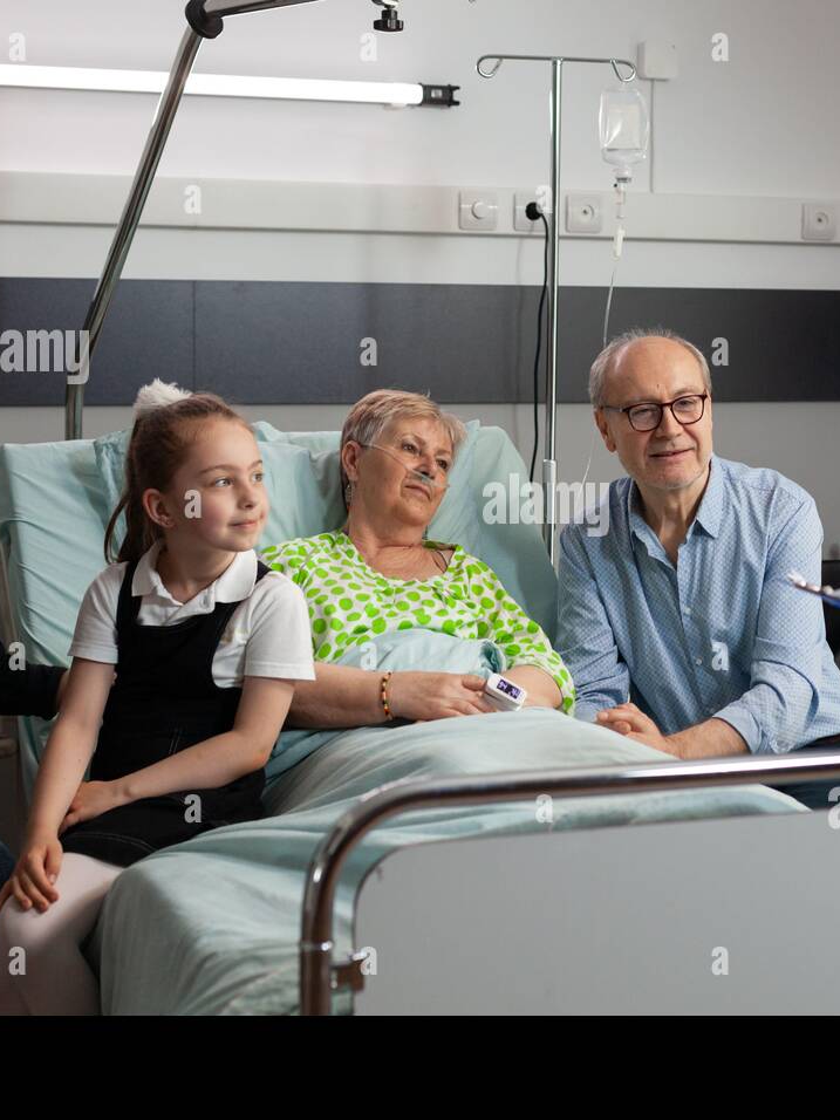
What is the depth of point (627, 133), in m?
3.80
